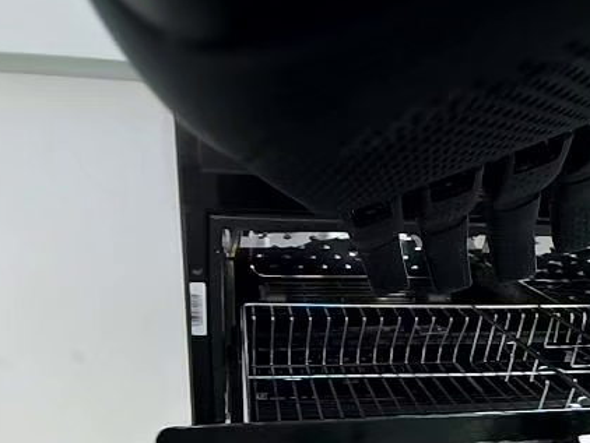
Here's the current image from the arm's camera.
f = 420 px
Prompt: Pick the nearer of the spot at pixel <582, 333> and the spot at pixel <393, 232>.
Response: The spot at pixel <393, 232>

Prompt: What's the distance to the spot at pixel <431, 194> from the camera position? A rough figure will do.
Response: 107 millimeters

Prompt: Camera-to-spot at pixel <291, 169> range? A rough figure will do.
Response: 68 millimeters

Prompt: How far is the spot at pixel <83, 411> from me, looking through this camera? A rough figure will do.
Response: 535 millimeters

Prompt: Please report the distance between the lens and the spot at pixel <23, 389>. A rough figure will do.
Response: 513 millimeters

Prompt: Is the spot at pixel <548, 327> less than 300 millimeters away from where the picture was taken?
Response: No

